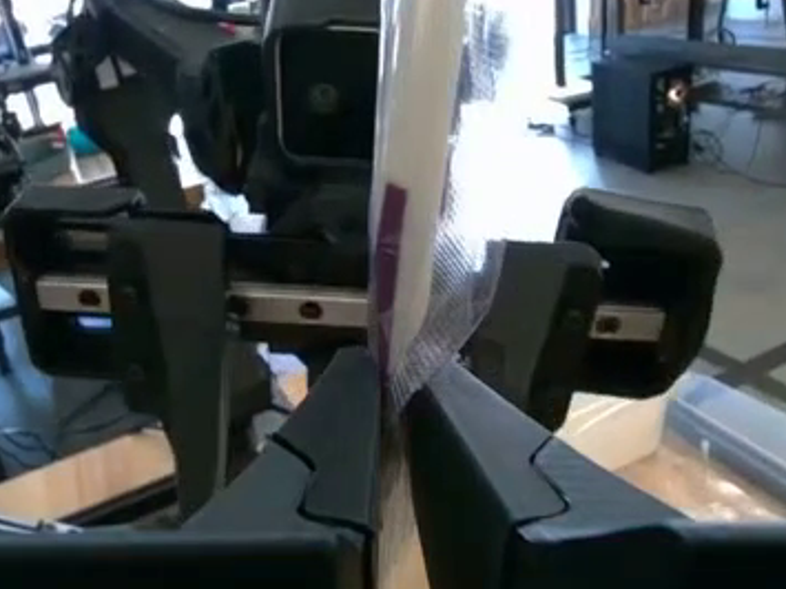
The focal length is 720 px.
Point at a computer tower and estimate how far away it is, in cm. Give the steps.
Position in the image: (638, 83)
Opposite edges: (642, 58), (642, 169)
Size in the image = 169 − 58 = 111 px
Physical size ≈ 51.0 cm
Distance from the camera = focal length × physical size ÷ size in the image = 720 × 51.0 ÷ 111 = 330.8 cm
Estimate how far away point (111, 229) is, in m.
0.173
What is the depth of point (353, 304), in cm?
18.8
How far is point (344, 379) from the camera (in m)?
0.092
